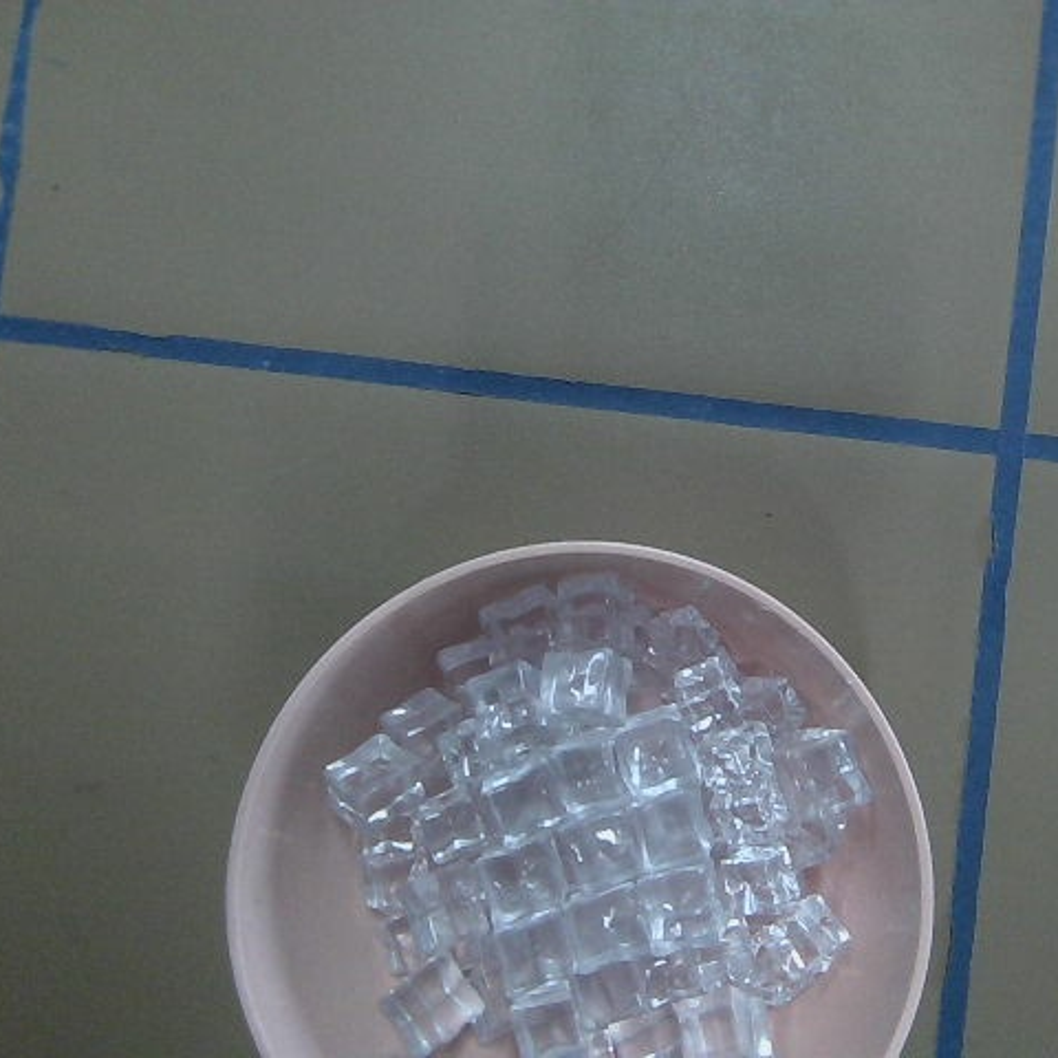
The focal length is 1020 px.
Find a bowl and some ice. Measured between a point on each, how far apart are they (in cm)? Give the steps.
Bowl: at (305, 942), depth ≈ 32.0 cm
Ice: at (525, 887), depth ≈ 33.2 cm
Offset across the image ≈ 6.9 cm
Depth offset = 33.2 - 32.0 = 1.2 cm
Distance = sqrt(offset across the image^2 + depth offset^2) = sqrt(6.9^2 + 1.2^2) = 7.0 cm
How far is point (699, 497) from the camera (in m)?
0.396
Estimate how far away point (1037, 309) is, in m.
0.399
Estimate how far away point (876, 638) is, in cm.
39.2
